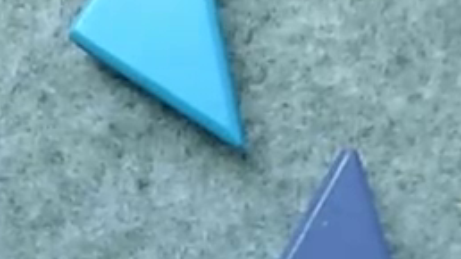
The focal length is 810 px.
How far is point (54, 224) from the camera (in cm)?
13.9
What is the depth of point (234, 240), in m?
0.133
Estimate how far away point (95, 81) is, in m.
0.139
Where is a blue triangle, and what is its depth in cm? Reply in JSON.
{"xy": [147, 24], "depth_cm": 12.8}
